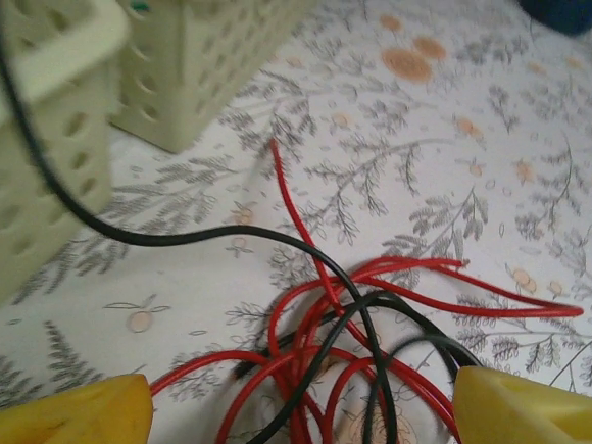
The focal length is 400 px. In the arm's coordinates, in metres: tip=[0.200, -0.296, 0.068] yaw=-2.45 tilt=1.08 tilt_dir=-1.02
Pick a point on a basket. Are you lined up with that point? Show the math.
Basket: at (62, 43)
Spot straight below the gripper: (271, 422)
Gap right in the picture ≈ -0.067 m
Gap up in the picture ≈ 0.067 m
Picture right, in the arm's axes = (cos(yaw), sin(yaw)) = (cos(-2.45), sin(-2.45)) = (-0.770, -0.638)
Picture up, in the arm's axes = (-sin(yaw), cos(yaw)) = (0.638, -0.770)
Move = gap right × picture right + gap up × picture up = -0.067 × (-0.770, -0.638) + 0.067 × (0.638, -0.770) = (0.094, -0.009) m
Goal = tip + move = (0.200, -0.296) + (0.094, -0.009) = (0.294, -0.305) m
Length of the move = √(0.094² + (-0.009)²) = 0.094 m
Lined up (within 0.02 m)? 0.094 ≥ 0.02, so no
